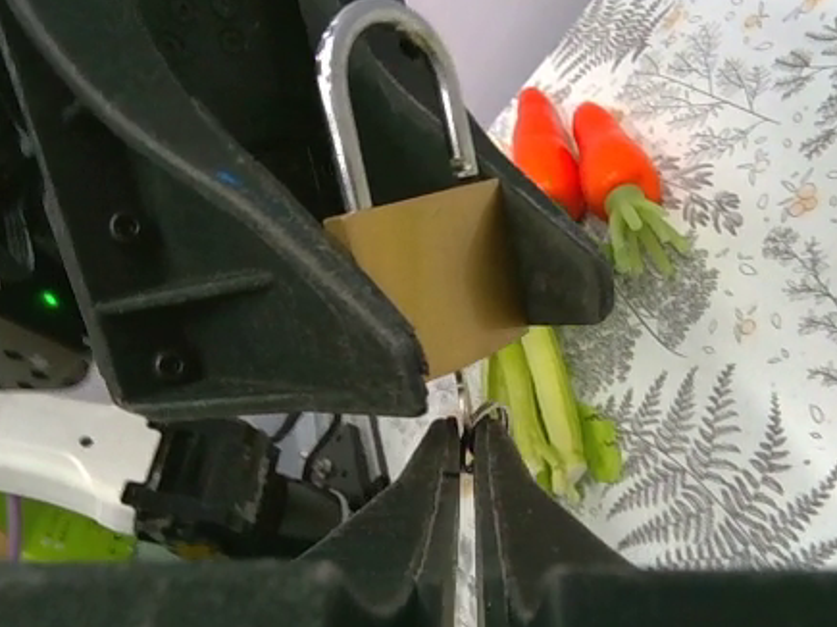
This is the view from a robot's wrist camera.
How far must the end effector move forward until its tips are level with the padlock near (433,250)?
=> About 1.4 centimeters.
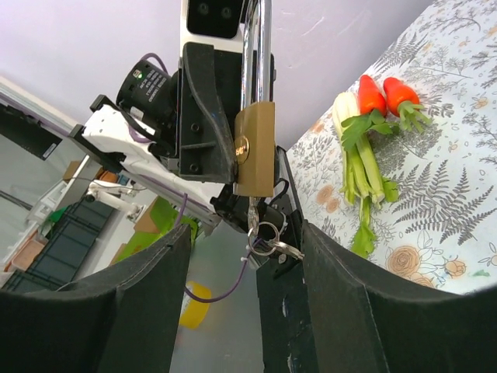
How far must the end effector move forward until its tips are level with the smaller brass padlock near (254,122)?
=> About 3.7 centimeters.
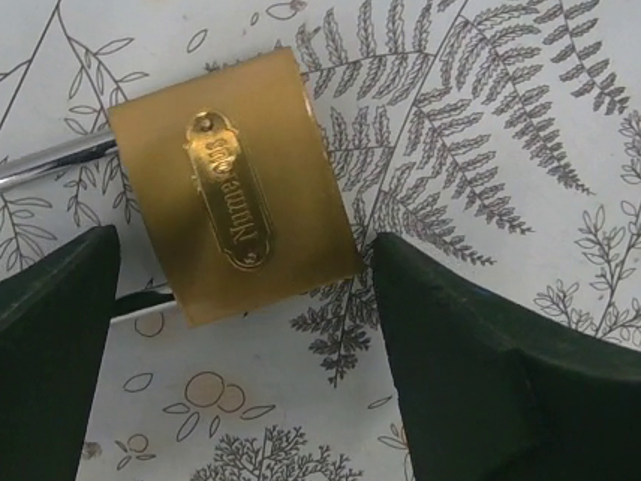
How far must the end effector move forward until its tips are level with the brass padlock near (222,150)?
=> About 0.7 centimeters.
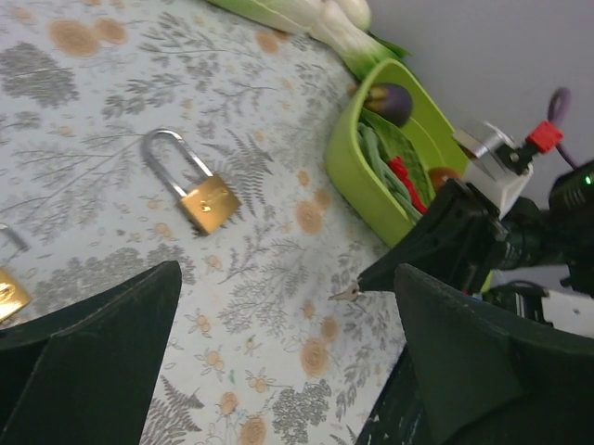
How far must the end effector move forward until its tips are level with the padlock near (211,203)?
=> About 17.3 centimeters.
